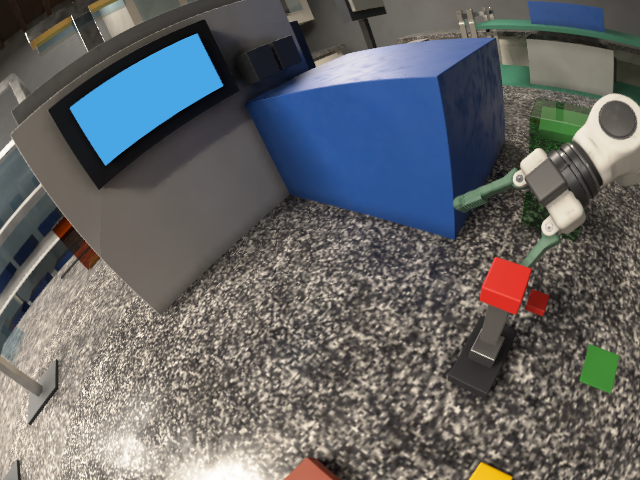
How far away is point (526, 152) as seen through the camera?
0.583 m

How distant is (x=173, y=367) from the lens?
19.17 inches

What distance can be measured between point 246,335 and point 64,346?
89.3 centimetres

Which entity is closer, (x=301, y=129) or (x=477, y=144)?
(x=477, y=144)

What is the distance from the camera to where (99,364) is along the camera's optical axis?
1.849ft

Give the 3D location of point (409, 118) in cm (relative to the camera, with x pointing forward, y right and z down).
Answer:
(37.3, 13.3, -18.0)

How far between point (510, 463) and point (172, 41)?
2.906 ft

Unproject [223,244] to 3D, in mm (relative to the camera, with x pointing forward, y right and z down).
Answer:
(710, -255, 12)

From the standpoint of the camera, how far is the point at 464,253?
1.485 ft

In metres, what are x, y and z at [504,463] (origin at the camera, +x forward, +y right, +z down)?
(0.203, 0.218, 0.264)

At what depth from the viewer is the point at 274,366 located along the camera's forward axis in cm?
42.6

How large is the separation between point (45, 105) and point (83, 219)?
0.260 meters

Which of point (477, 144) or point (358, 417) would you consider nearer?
point (358, 417)

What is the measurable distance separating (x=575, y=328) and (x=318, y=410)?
0.398 meters

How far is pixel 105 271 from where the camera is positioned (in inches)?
38.75

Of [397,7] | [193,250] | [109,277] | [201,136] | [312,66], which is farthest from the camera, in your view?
[397,7]

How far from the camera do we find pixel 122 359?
21.68 inches

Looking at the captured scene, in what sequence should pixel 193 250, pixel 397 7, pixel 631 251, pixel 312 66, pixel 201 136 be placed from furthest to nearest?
pixel 397 7 → pixel 312 66 → pixel 193 250 → pixel 201 136 → pixel 631 251

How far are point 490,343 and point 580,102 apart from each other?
1163 mm

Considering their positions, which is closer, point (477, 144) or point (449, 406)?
point (449, 406)

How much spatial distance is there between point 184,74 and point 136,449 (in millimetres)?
760

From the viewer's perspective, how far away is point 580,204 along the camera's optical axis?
0.592ft

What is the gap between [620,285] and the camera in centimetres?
26.4
